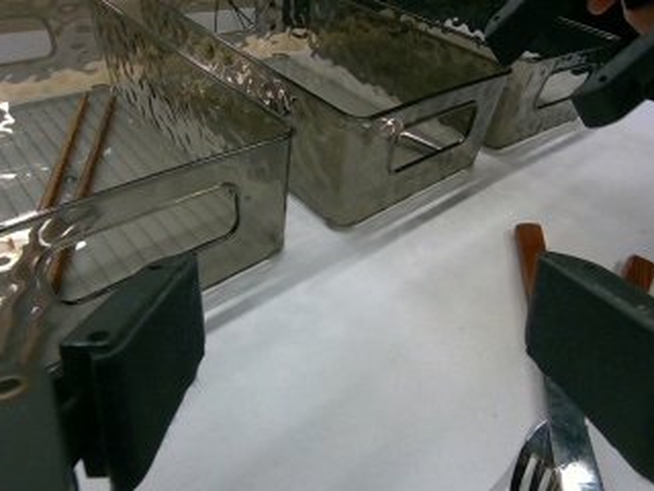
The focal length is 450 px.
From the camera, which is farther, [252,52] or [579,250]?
[252,52]

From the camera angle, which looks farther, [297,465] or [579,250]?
[579,250]

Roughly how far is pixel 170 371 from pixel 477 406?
6.13 inches

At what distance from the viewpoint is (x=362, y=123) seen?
22.4 centimetres

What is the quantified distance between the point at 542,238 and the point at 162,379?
0.255 metres

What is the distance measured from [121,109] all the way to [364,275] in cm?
24.7

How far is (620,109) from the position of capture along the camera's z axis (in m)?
0.173

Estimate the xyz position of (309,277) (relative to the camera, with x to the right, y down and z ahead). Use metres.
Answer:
(-0.010, 0.017, 0.244)

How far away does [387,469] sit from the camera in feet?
0.561

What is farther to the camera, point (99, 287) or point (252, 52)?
point (252, 52)

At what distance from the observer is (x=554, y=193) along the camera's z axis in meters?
0.334

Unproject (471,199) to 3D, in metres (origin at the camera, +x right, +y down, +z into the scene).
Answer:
(0.103, -0.033, 0.315)

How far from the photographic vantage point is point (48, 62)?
346 millimetres

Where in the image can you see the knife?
(528, 246)

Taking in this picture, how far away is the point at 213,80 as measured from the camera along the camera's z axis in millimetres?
243

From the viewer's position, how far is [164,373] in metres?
0.079

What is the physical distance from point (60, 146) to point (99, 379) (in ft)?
0.996

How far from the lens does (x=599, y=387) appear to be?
0.074 metres
